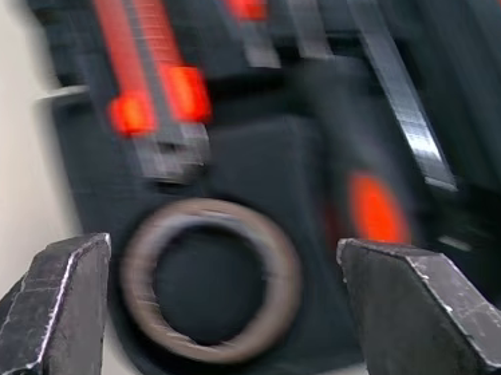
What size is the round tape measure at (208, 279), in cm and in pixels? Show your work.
Physical size ≈ 5.5 cm
Opposite edges: (126, 252), (296, 309)
Apparent size = √((296 - 126)² + (309 - 252)²) = 179 px
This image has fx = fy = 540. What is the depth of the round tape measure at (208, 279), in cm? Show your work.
Distance = focal length · physical size / apparent size = 540 · 5.5 / 179 = 16.6 cm
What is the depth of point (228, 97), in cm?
18.6
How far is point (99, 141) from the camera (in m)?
0.175
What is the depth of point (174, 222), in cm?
16.7
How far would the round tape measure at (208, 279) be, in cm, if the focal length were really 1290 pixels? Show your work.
Distance = focal length · physical size / apparent size = 1290 · 5.5 / 179 = 39.6 cm
